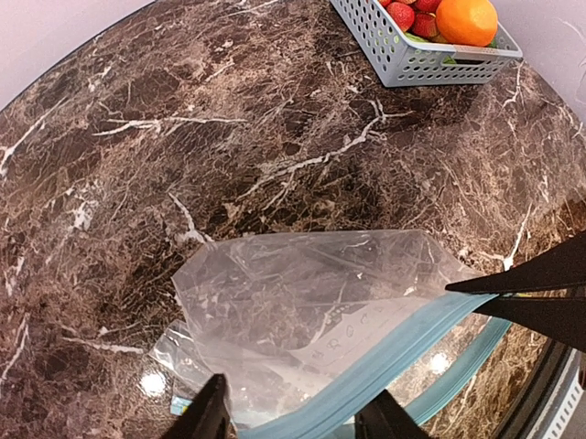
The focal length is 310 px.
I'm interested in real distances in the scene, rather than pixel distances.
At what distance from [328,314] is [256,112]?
21.1 cm

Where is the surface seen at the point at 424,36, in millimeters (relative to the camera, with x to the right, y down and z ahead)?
(175, -232, 322)

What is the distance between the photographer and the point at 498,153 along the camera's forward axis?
0.333 m

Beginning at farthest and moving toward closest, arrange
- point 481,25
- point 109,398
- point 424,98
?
point 424,98
point 481,25
point 109,398

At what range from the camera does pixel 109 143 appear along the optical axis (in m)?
0.289

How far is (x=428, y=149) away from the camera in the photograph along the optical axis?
1.052ft

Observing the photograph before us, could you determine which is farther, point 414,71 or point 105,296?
point 414,71

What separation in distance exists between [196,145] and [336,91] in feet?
0.546

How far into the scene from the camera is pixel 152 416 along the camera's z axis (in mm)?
216

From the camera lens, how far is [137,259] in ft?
0.844

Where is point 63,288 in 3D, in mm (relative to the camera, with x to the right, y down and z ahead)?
(-208, 64, 241)

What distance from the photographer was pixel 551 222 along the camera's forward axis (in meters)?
0.311

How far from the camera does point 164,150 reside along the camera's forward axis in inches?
11.49

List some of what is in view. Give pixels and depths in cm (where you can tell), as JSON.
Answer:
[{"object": "orange ball", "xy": [467, 20], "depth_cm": 25.3}, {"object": "clear zip-top bag", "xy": [302, 293]}, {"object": "basket", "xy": [413, 59], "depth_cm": 29.2}]

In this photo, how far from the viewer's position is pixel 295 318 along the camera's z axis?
0.249 meters

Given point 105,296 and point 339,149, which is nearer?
point 105,296

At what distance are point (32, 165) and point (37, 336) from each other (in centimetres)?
18.9

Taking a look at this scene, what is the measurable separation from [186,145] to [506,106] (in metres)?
0.443
